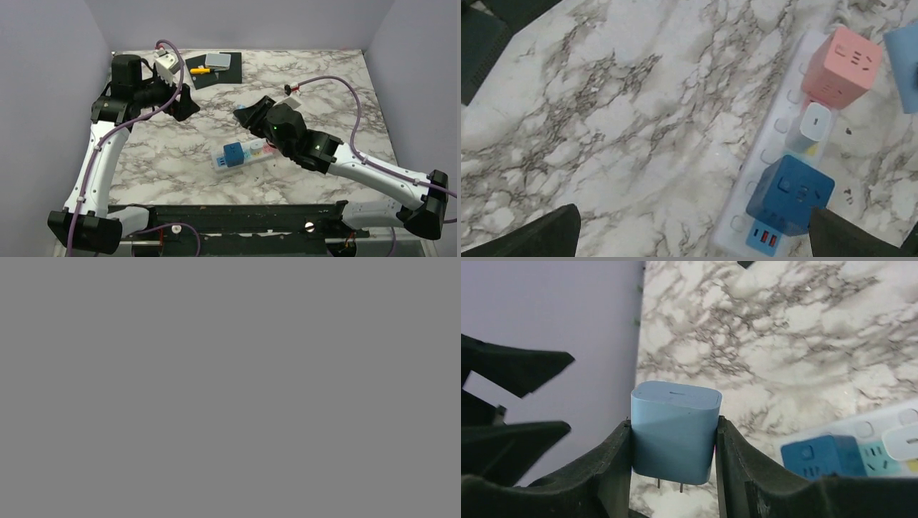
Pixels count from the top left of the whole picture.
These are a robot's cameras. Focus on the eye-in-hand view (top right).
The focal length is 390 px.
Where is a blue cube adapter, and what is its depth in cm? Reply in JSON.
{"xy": [790, 193], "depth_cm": 37.2}
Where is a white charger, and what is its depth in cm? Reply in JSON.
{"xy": [817, 125], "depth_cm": 41.4}
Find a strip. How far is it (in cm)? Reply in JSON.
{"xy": [772, 147], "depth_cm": 44.4}
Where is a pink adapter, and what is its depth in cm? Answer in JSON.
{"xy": [841, 67], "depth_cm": 41.5}
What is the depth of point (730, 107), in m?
0.480
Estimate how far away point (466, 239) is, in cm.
39.2
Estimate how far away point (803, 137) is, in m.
0.412
